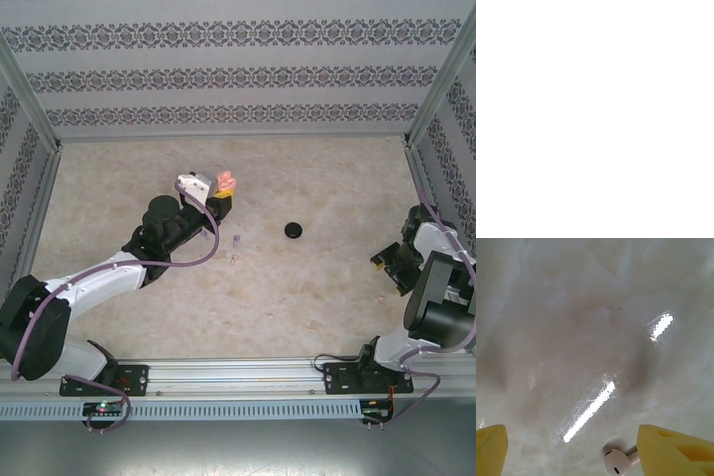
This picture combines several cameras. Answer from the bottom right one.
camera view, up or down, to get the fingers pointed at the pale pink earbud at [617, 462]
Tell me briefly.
Down in the wrist-cam view.
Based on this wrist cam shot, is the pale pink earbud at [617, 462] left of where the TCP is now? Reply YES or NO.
NO
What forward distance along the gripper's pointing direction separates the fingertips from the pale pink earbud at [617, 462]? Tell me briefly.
Roughly 1.5 cm.
